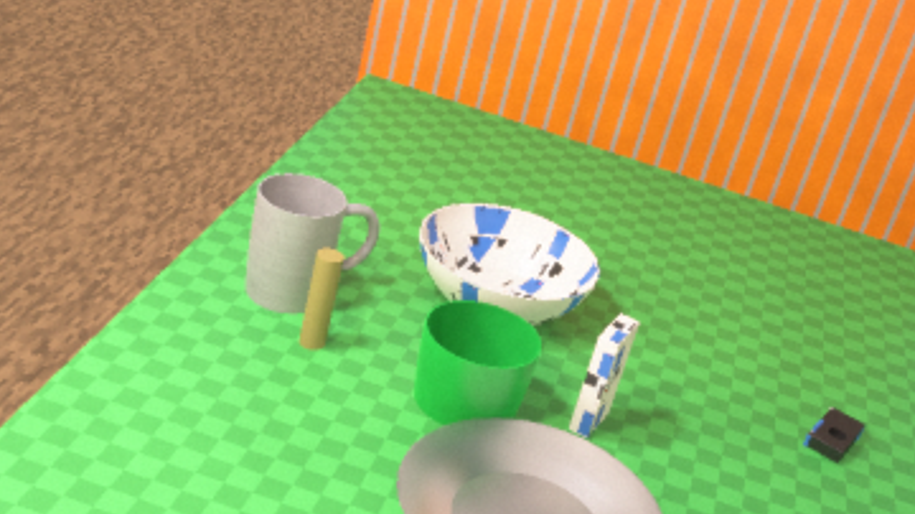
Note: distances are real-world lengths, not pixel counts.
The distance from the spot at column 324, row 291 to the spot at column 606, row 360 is 8.9 inches.
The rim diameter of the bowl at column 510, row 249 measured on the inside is 6.3 inches.
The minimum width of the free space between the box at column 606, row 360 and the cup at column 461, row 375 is 1.5 inches.
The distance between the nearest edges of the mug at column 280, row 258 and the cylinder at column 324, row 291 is 1.1 inches.
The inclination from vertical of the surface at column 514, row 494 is 90 deg.
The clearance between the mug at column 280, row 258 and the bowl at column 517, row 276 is 1.4 inches.
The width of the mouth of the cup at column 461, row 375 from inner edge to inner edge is 3.5 inches.
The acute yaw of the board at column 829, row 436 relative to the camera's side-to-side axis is 55 deg.
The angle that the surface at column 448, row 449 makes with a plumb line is 64 deg.
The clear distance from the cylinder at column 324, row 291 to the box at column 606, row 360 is 8.1 inches.
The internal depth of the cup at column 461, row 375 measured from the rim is 2.4 inches.
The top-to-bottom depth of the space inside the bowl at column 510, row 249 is 1.9 inches.
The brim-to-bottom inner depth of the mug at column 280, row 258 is 3.6 inches.
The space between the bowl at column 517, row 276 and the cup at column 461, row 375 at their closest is 1.5 inches.
